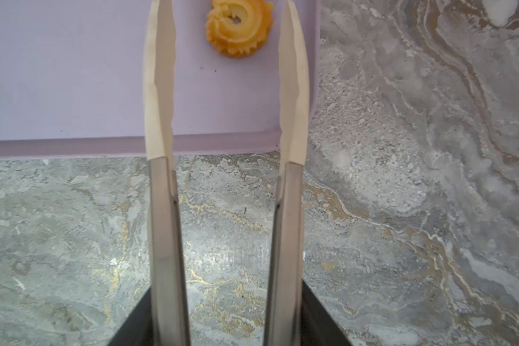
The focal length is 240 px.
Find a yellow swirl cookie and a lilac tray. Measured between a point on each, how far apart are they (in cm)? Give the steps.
Yellow swirl cookie: pixel (238, 1), depth ≈ 14.4 cm
Lilac tray: pixel (22, 19), depth ≈ 15.7 cm
Gap across the image ≈ 14.0 cm
Depth gap = 15.7 − 14.4 = 1.3 cm
Straight-line distance = √(gap across the image² + depth gap²) = √(14.0² + 1.3²) = 14.1 cm
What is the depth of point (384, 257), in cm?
17.5
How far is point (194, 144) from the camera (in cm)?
16.1
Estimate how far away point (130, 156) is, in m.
0.16
